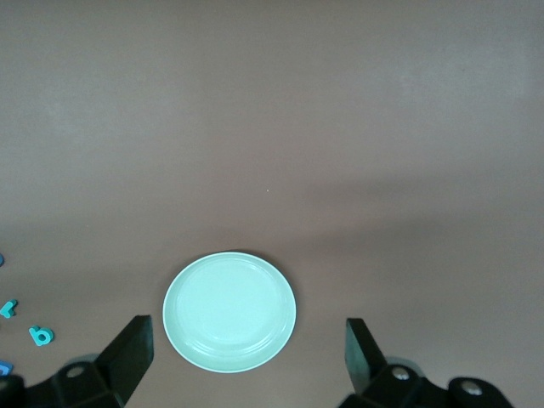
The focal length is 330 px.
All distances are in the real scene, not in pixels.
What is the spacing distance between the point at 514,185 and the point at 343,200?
0.271 m

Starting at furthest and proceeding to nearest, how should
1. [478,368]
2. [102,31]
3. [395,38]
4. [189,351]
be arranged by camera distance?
[478,368] > [189,351] > [395,38] > [102,31]

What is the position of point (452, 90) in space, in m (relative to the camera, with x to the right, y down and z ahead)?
(0.259, -0.166, 0.473)

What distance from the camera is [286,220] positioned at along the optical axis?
1.622 feet

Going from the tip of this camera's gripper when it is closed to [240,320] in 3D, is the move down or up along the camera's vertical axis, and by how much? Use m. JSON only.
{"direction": "down", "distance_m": 0.121}

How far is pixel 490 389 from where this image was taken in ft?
0.308

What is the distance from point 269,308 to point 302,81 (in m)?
0.344

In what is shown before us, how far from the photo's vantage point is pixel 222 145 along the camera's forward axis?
0.466 m

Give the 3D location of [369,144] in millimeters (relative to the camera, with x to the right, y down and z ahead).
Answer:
(139, -89, 480)

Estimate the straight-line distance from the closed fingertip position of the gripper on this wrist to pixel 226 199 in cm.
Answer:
33.0

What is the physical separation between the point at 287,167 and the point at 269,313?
9.07 inches

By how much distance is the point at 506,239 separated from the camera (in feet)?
1.714

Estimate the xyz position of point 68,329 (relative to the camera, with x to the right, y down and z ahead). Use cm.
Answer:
(-31.9, 19.3, 50.5)

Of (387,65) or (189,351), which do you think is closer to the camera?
(387,65)

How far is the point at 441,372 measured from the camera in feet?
1.855

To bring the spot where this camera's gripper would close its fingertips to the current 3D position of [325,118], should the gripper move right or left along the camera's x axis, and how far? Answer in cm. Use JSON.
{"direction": "right", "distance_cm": 8.4}

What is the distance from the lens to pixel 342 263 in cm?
51.5

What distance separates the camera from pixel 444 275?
0.529 m

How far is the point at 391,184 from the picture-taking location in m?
0.494

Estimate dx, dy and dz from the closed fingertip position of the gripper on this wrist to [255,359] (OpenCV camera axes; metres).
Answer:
(-0.018, 0.182, 0.351)

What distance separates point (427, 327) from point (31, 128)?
672mm

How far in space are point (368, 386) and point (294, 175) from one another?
1.286 ft

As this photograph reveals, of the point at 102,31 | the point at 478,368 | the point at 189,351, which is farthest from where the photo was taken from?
the point at 478,368

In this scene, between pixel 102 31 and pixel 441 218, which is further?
pixel 441 218

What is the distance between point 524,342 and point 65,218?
768 millimetres

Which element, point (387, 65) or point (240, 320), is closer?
point (387, 65)

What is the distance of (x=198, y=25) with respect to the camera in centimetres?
43.2
